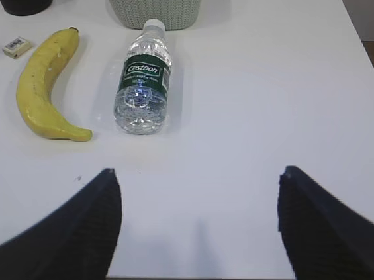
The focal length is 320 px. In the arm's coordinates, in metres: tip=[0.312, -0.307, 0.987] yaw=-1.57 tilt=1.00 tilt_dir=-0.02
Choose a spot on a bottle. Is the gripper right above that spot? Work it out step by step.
Bottle: pixel (144, 82)
Spot straight below the gripper: (187, 264)
Error right in the image ~ -0.051 m
Error up in the image ~ 0.184 m
Image right, in the arm's axes = (cos(yaw), sin(yaw)) = (cos(-1.57), sin(-1.57)) = (0.001, -1.000)
Image up, in the arm's axes = (-sin(yaw), cos(yaw)) = (1.000, 0.001)
Move = error right * image right + error up * image up = -0.051 * (0.001, -1.000) + 0.184 * (1.000, 0.001) = (0.184, 0.051) m
Goal = tip + move = (0.312, -0.307) + (0.184, 0.051) = (0.496, -0.256) m
Distance to move = sqrt(0.184**2 + 0.051**2) = 0.191 m
Lined up (within 0.02 m)? 0.191 >= 0.02, so no
